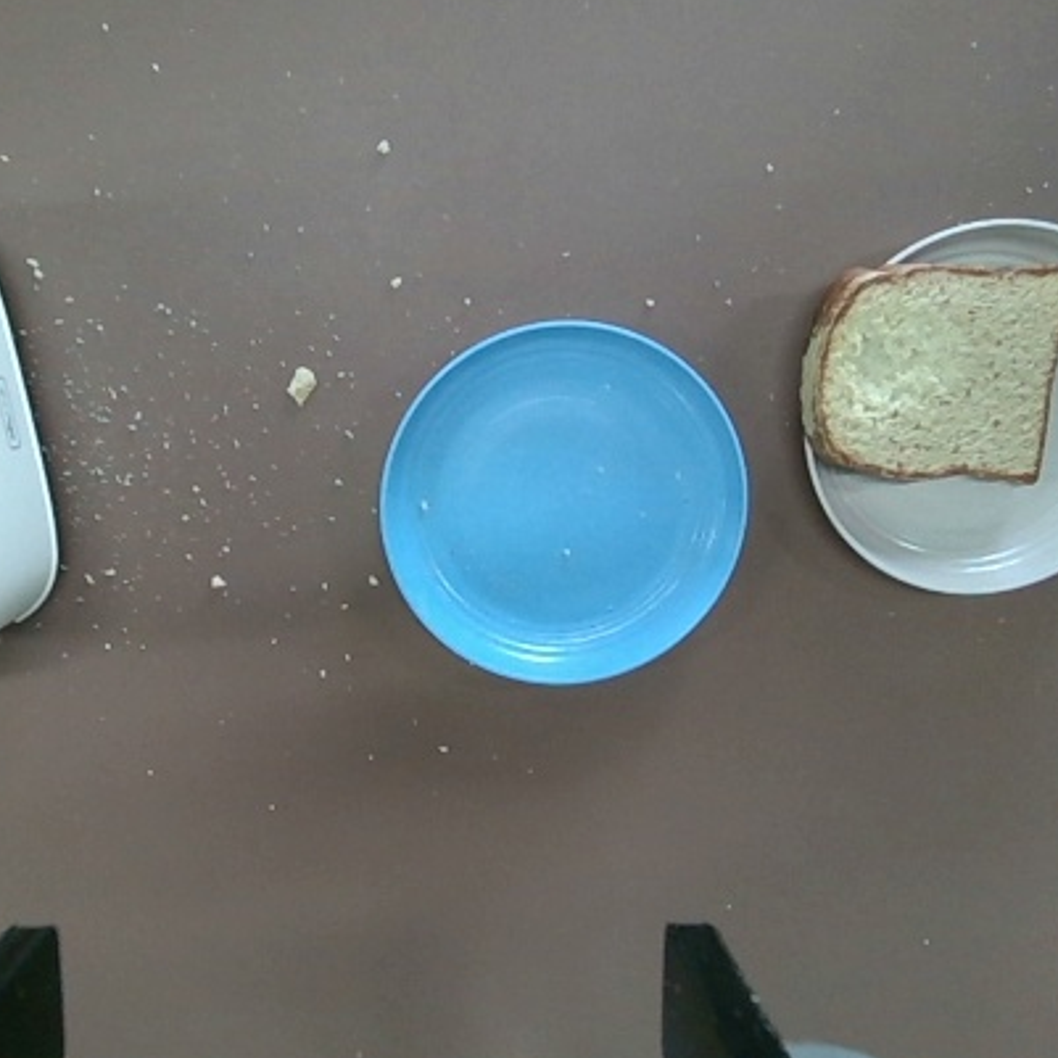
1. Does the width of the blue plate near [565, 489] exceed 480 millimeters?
Nope
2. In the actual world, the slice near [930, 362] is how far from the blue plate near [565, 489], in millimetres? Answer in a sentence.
The slice near [930, 362] and the blue plate near [565, 489] are 197 millimeters apart.
